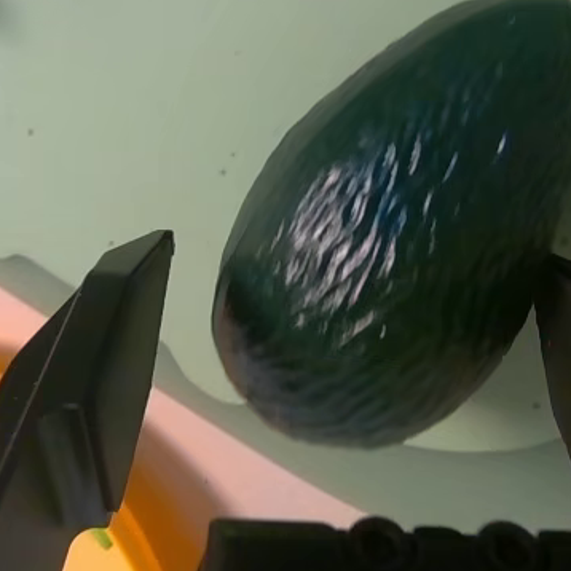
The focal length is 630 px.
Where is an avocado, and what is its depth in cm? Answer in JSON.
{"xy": [391, 235], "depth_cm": 8.8}
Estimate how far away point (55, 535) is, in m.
0.082
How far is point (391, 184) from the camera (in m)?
0.087
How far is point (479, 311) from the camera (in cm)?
10.0
